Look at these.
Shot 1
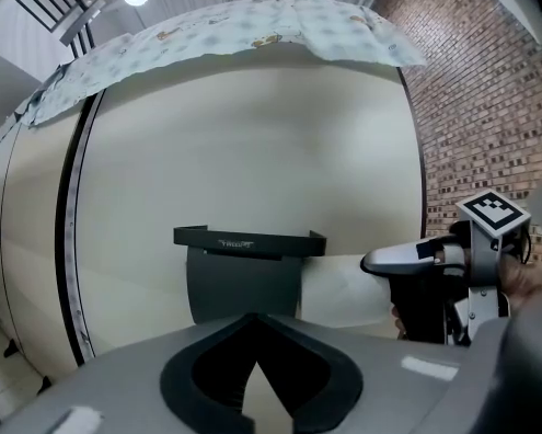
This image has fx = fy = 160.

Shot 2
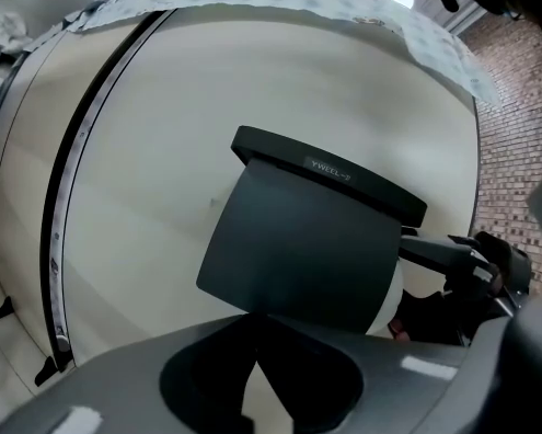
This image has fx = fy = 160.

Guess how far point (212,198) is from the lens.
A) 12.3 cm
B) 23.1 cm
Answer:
B)
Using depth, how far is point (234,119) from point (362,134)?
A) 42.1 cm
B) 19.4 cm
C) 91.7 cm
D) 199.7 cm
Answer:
B)
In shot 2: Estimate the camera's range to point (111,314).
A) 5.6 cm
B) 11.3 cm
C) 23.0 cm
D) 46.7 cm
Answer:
C)
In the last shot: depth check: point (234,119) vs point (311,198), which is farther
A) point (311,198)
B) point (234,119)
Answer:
B)
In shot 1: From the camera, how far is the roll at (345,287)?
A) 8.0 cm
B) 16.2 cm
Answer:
B)
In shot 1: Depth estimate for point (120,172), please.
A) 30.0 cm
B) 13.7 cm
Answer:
A)
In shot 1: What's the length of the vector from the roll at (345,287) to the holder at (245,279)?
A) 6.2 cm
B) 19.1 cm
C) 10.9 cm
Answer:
C)
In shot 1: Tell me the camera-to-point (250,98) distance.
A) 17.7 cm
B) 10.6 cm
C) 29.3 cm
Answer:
C)
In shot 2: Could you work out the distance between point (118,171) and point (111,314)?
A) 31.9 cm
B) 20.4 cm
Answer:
A)
